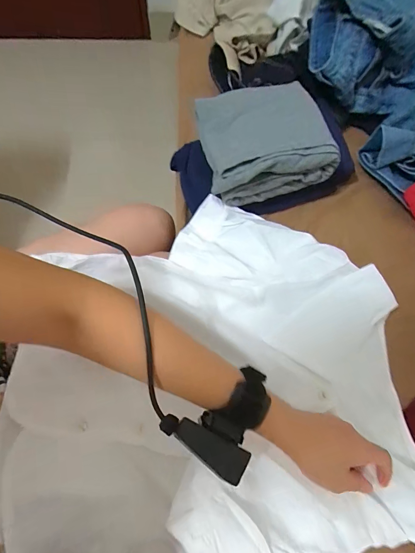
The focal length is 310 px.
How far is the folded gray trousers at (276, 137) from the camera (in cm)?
44.3
